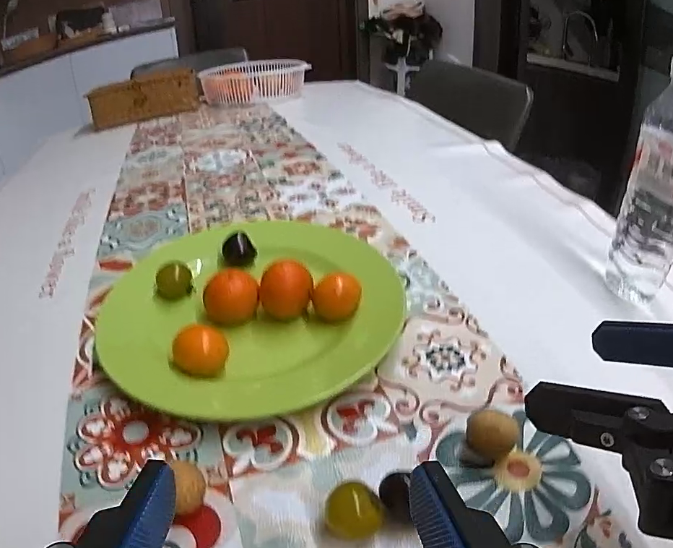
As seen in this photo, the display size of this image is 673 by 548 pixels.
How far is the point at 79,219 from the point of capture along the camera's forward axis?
483mm

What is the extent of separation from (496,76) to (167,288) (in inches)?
27.52

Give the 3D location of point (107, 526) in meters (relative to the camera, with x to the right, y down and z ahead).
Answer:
(-0.047, 0.051, 0.072)

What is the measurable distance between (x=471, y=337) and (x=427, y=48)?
82.64 inches

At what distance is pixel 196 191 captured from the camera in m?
0.52

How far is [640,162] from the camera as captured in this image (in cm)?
29.9

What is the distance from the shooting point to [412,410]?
0.24 m

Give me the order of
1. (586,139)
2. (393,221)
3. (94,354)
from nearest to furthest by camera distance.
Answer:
(94,354) < (393,221) < (586,139)

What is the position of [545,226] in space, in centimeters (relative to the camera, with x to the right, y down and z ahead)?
(23.1, -6.0, 45.3)

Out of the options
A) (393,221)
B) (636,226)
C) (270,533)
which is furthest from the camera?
(393,221)

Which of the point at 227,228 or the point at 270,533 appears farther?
the point at 227,228

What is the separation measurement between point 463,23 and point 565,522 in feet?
6.93

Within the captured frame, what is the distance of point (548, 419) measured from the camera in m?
0.14

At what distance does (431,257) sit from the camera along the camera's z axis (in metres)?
0.39

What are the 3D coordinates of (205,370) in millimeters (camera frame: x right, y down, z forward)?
(-76, 55, 247)

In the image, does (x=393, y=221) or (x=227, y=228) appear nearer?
(x=227, y=228)

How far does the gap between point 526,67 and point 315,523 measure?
213.0 cm

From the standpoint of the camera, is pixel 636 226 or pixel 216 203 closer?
pixel 636 226

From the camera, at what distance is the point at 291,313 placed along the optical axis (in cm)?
29.1

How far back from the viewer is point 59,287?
14.10 inches

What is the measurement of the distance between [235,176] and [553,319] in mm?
411

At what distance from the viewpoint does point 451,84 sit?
83.0 cm

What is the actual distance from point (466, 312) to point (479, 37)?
1850 millimetres
